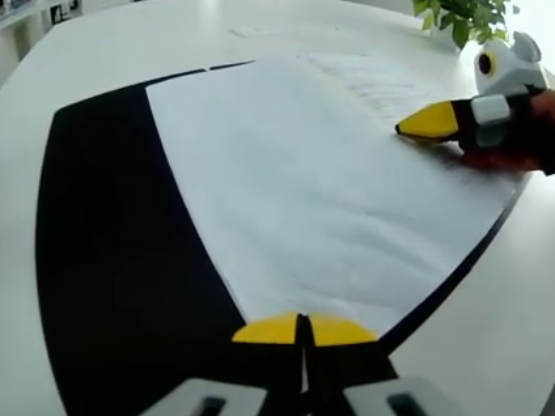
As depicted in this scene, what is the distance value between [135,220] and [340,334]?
0.128 metres

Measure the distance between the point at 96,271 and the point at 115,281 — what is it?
0.59 inches

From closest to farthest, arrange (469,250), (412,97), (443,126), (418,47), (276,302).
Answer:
(276,302) < (469,250) < (443,126) < (412,97) < (418,47)

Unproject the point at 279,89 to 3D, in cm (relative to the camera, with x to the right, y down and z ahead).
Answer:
(0.0, -11.7, 25.7)

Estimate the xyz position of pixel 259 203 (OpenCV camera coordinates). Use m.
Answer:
(-0.011, -0.003, 0.167)

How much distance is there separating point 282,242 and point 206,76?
212 mm

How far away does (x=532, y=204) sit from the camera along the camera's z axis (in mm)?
207

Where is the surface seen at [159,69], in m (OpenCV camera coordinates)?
(-0.146, -0.161, 0.279)

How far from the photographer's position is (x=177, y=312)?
0.397ft

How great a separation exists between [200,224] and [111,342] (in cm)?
8.3

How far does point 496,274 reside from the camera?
150 millimetres

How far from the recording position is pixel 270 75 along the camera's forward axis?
10.86 inches

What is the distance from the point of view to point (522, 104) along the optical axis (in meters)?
0.152

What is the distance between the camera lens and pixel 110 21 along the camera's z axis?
18.12 inches

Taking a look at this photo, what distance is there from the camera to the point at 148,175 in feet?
0.566

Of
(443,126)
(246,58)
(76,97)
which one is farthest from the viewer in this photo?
(246,58)

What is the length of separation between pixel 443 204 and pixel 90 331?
0.236 m

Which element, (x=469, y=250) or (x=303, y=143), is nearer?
(x=469, y=250)

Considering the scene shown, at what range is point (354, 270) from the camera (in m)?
0.143

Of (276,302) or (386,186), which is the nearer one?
(276,302)

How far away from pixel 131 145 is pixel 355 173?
0.562 ft

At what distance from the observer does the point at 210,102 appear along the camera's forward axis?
23.3cm

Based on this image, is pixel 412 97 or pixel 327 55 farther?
pixel 327 55
